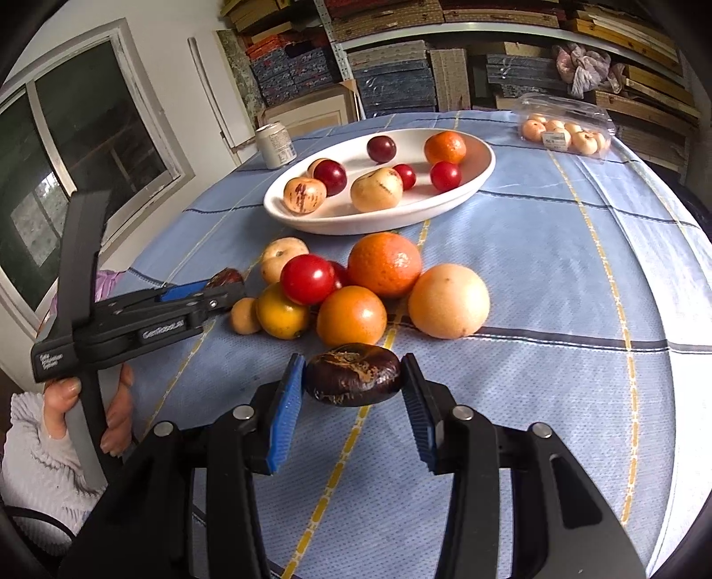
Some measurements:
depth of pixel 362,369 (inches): 4.2
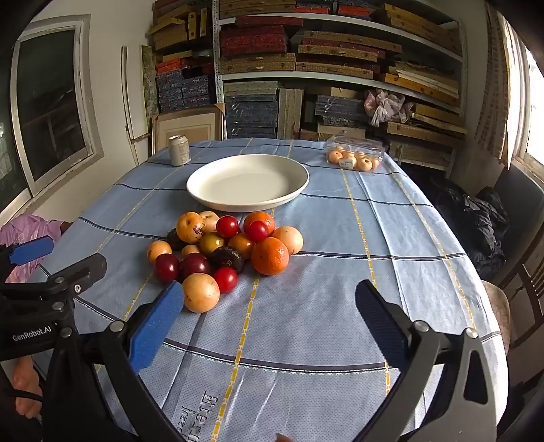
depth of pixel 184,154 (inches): 22.7
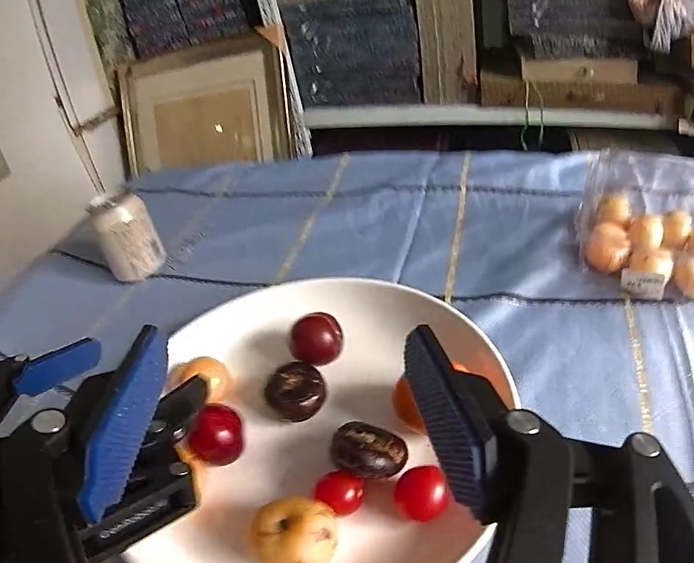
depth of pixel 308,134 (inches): 54.7
